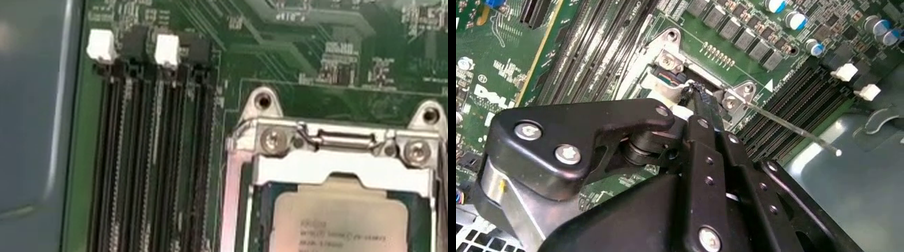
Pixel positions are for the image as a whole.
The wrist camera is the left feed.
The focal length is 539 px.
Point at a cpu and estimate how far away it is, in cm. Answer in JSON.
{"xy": [336, 251], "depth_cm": 17.0}
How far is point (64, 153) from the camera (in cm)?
17.6
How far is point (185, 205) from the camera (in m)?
0.18
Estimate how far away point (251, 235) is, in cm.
17.5
